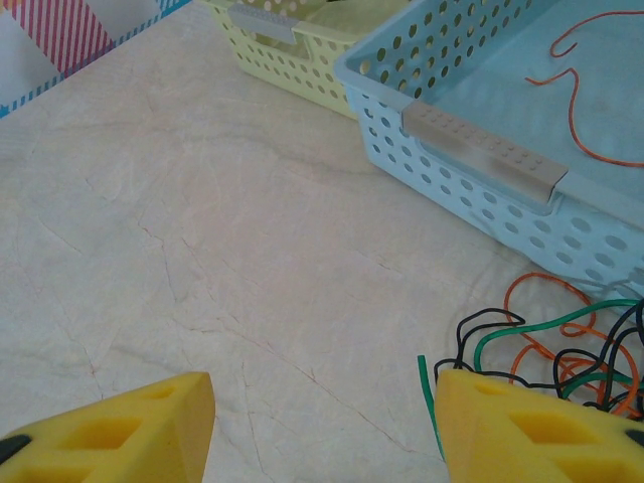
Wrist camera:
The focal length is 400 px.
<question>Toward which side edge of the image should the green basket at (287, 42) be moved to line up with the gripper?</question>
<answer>Right</answer>
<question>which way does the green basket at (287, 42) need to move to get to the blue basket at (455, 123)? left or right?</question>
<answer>Right</answer>
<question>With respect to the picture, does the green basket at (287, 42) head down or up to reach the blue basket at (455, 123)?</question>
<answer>Down</answer>
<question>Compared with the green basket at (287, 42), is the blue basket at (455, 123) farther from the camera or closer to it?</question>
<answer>Closer</answer>
